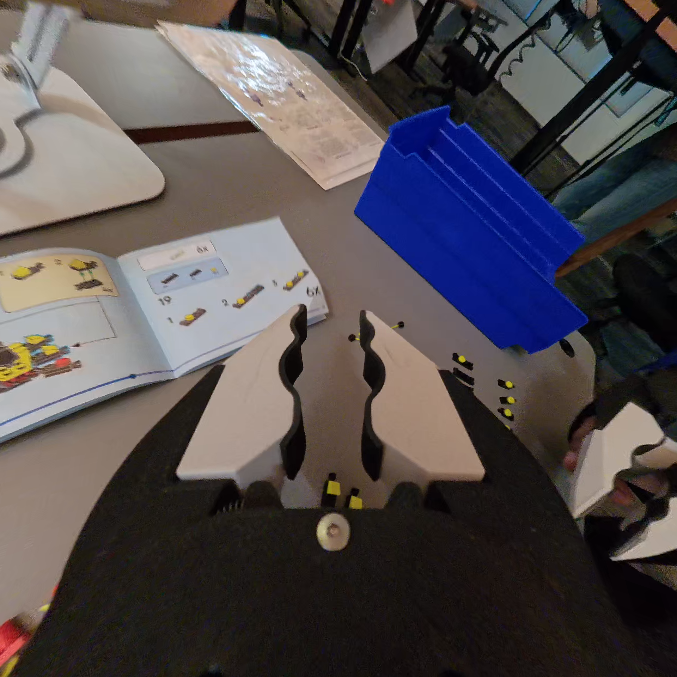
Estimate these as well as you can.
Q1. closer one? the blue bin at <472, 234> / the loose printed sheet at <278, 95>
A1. The blue bin

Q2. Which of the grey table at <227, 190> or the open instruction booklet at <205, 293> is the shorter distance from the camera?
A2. The open instruction booklet

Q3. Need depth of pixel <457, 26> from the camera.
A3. 331.8 cm

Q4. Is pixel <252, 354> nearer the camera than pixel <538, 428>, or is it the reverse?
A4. Pixel <252, 354>

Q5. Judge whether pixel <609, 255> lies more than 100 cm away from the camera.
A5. Yes

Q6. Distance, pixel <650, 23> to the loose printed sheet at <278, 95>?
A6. 132.7 cm

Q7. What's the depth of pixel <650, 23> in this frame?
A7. 89.0 cm

